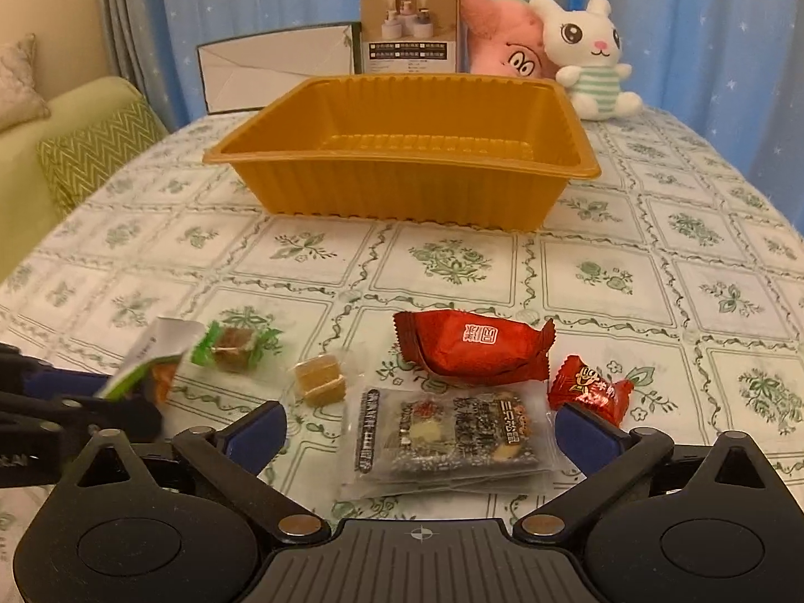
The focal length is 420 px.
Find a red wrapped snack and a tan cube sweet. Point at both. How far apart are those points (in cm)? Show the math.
Red wrapped snack: at (475, 346), depth ≈ 16.1 cm
Tan cube sweet: at (319, 380), depth ≈ 18.0 cm
Gap across the image ≈ 6.9 cm
Depth gap = 18.0 - 16.1 = 1.9 cm
Straight-line distance = √(gap across the image² + depth gap²) = √(6.9² + 1.9²) = 7.2 cm
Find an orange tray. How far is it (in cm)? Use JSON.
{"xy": [405, 200], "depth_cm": 27.8}
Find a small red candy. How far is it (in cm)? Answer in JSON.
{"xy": [589, 388], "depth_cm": 16.5}
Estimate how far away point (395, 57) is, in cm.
50.4
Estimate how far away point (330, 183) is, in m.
0.274
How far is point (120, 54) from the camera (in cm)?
102.5
